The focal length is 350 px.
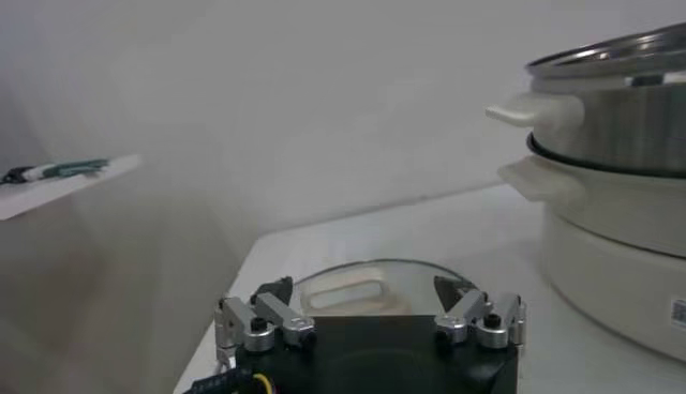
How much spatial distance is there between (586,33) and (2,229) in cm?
110.5

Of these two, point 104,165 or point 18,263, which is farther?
point 18,263

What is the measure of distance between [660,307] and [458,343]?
193 millimetres

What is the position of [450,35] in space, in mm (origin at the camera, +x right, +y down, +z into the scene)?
(171, -270, 575)

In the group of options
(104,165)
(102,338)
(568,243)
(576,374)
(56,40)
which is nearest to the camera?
(576,374)

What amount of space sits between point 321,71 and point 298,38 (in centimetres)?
6.2

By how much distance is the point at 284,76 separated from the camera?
59.1 centimetres

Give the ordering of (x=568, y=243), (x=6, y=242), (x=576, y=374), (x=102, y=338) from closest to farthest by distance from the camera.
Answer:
(x=576, y=374), (x=568, y=243), (x=6, y=242), (x=102, y=338)

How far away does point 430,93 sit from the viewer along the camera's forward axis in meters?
0.605

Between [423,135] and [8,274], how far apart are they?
2.807 feet

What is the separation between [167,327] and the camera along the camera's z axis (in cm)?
74.3

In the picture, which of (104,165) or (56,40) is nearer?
(104,165)

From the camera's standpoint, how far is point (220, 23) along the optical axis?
56.2cm

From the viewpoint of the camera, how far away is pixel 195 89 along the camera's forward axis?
1.951ft

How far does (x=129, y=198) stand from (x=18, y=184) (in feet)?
0.597

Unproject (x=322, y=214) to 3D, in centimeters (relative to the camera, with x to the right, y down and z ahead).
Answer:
(-4.6, 2.7, 67.1)

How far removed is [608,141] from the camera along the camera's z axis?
0.236 meters

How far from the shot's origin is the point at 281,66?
1.922ft

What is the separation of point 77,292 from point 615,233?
0.889m

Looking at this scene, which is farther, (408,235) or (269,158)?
(269,158)

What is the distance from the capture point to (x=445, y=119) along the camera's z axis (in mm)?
619

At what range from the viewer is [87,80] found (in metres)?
0.587

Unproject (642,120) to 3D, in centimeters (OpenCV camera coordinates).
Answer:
(18.1, -4.9, 21.3)
